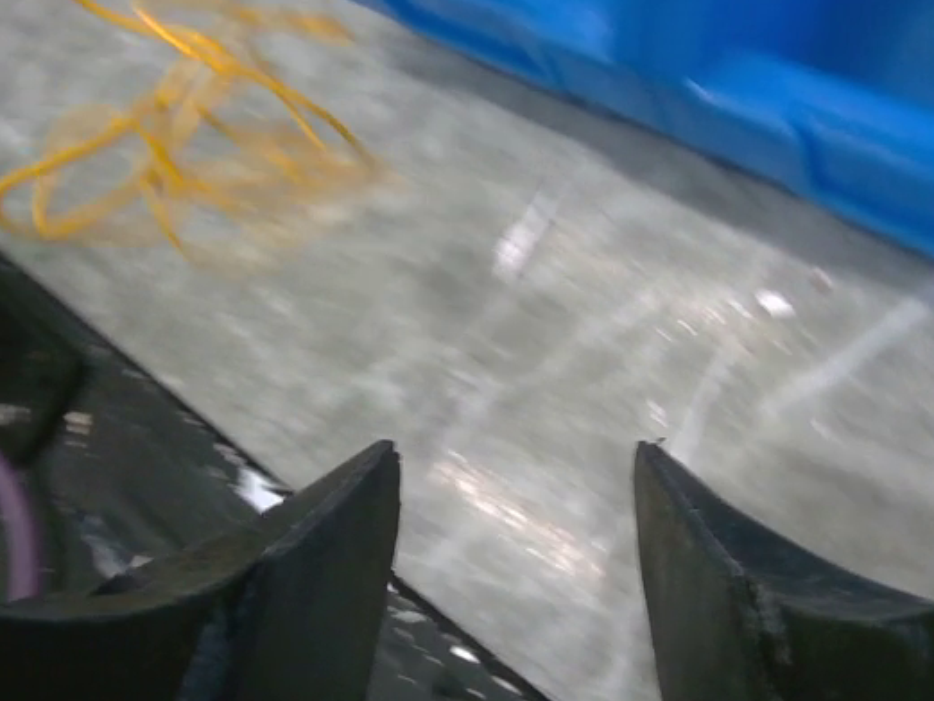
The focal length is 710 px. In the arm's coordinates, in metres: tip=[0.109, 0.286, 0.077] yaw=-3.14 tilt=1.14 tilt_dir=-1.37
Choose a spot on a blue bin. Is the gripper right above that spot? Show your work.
Blue bin: pixel (911, 85)
Where the gripper would land: (617, 482)
Error right in the picture ≈ 0.090 m
Error up in the picture ≈ 0.111 m
Picture right, in the arm's axes = (cos(yaw), sin(yaw)) = (cos(-3.14), sin(-3.14)) = (-1.000, -0.002)
Picture up, in the arm's axes = (-sin(yaw), cos(yaw)) = (0.002, -1.000)
Move = error right × picture right + error up × picture up = 0.090 × (-1.000, -0.002) + 0.111 × (0.002, -1.000) = (-0.090, -0.111) m
Target = tip + move = (0.109, 0.286) + (-0.090, -0.111) = (0.019, 0.175) m
Distance to move = √((-0.090)² + (-0.111)²) = 0.143 m
Lined up (within 0.02 m)? 0.143 ≥ 0.02, so no
